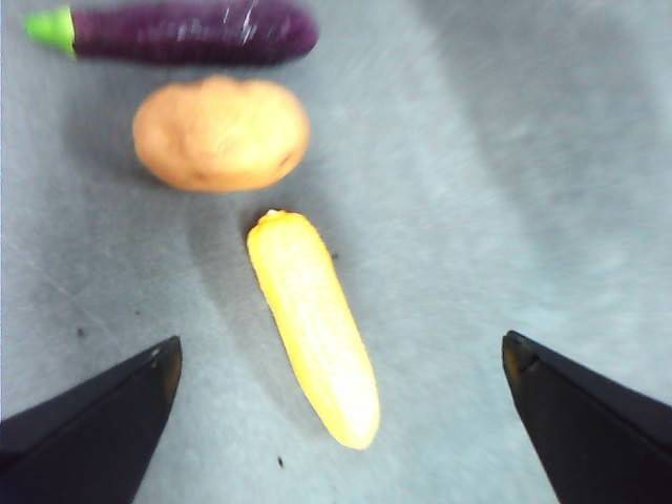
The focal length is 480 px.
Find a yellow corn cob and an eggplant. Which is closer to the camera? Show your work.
Yellow corn cob: at (292, 265), depth ≈ 25.3 cm
Eggplant: at (223, 32), depth ≈ 29.0 cm
Comparison: 25.3 < 29.0
Closer to the camera: yellow corn cob
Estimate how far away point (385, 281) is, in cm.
31.1
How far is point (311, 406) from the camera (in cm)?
27.4
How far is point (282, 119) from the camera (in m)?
0.262
